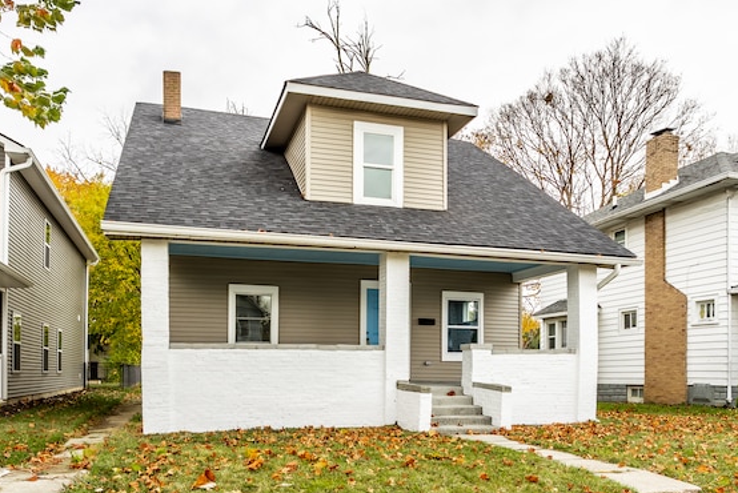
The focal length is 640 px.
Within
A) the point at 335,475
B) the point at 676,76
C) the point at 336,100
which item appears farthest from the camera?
the point at 676,76

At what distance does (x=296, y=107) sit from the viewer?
11.7 metres

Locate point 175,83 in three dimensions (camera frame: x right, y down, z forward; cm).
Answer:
(-429, -361, 1410)

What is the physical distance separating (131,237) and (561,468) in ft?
21.3

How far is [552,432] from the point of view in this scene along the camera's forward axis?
9.88 m

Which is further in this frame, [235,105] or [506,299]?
[235,105]

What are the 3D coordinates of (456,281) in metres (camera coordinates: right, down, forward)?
(1.84, 0.75, 13.61)

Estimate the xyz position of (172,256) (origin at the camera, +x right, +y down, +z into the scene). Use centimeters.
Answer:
(-359, 18, 1163)

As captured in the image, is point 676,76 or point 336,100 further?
point 676,76

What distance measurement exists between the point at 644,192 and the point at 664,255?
248 cm

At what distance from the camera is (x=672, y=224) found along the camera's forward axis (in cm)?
1721

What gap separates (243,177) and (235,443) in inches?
210

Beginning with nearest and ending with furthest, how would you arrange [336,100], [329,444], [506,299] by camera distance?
1. [329,444]
2. [336,100]
3. [506,299]

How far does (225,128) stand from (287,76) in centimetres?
1708

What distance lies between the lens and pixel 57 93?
15.2 feet

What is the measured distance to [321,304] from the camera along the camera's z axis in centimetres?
1244

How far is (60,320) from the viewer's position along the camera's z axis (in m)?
19.8

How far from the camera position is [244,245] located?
32.5ft

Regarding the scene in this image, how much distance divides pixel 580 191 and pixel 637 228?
9.73 m

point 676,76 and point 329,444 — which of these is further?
point 676,76

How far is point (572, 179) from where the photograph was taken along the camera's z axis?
91.7ft

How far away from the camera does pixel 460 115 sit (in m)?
12.3

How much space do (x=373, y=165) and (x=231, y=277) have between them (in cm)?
337
